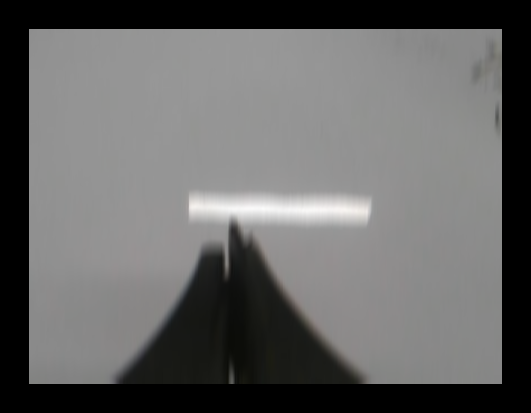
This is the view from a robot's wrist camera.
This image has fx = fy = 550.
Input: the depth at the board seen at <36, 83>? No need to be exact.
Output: Maybe 36 cm.
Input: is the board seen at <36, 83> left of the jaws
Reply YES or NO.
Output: YES
